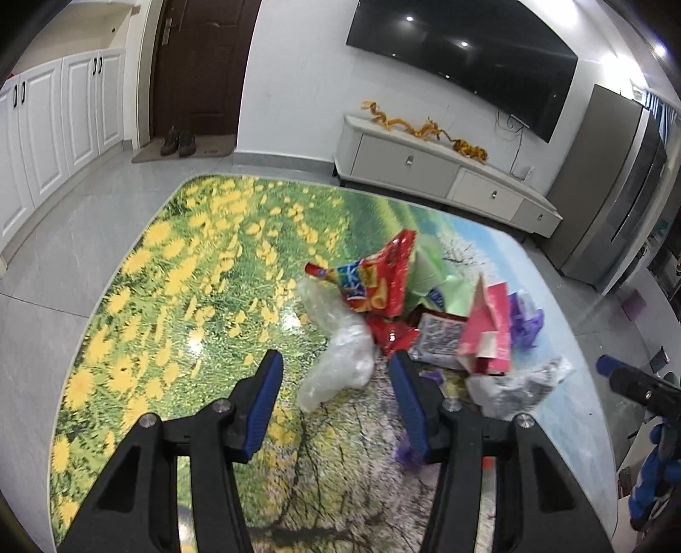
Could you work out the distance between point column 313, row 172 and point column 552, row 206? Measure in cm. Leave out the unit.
183.0
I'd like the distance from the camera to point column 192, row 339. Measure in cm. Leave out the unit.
16.2
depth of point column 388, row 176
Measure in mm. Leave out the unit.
1247
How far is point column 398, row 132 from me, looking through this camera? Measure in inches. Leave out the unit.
45.5
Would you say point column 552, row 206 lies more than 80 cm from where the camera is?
Yes.
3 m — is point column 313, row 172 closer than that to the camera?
Yes.
